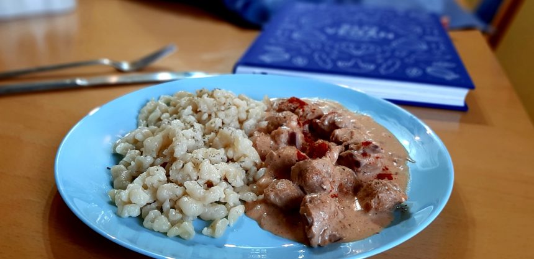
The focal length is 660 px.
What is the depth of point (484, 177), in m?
0.451
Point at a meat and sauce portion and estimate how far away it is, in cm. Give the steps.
Location: (325, 173)
Opposite edges: (253, 145), (405, 200)
Size in pixels = sqrt((405 - 253)**2 + (200 - 145)**2) = 162 px
True size ~ 10.0 cm
Distance from the camera = focal length * true size / size in pixels = 660 * 10.0 / 162 = 40.7 cm
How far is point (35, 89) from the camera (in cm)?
52.5
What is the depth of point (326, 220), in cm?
36.2
